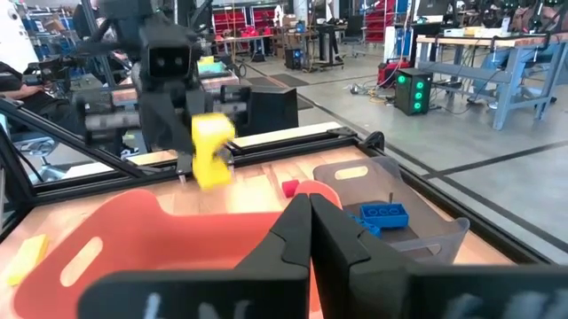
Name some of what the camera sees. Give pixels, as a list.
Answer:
- small red block (290, 188)

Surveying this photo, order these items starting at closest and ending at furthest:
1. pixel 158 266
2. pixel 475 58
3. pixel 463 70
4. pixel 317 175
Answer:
pixel 158 266 → pixel 317 175 → pixel 463 70 → pixel 475 58

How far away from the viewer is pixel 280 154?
672 mm

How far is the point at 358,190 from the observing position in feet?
1.56

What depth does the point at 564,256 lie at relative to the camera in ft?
4.66

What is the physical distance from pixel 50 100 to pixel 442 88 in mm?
3889

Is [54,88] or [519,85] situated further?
[519,85]

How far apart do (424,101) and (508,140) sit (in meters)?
1.01

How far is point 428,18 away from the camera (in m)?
3.63

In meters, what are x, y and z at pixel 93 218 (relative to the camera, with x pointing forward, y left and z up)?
(0.313, 0.208, -0.068)

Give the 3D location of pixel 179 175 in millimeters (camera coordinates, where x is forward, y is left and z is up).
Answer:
(607, 218, -40)

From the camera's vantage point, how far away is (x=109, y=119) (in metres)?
0.28

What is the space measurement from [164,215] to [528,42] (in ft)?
11.07

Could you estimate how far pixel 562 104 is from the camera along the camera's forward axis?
131.43 inches

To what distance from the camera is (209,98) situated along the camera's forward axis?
286mm

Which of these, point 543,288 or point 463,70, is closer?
point 543,288

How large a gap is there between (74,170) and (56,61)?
131.9 cm

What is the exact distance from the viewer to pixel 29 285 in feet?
0.77
